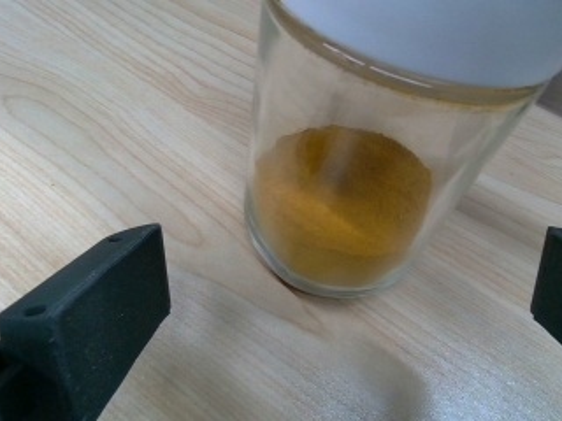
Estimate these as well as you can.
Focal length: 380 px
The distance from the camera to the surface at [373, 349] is 13.1 cm.
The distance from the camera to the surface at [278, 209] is 11.7 cm.
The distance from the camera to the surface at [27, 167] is 16.1 cm.
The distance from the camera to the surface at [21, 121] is 17.6 cm.
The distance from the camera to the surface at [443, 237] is 16.6 cm.
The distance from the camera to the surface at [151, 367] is 11.9 cm.
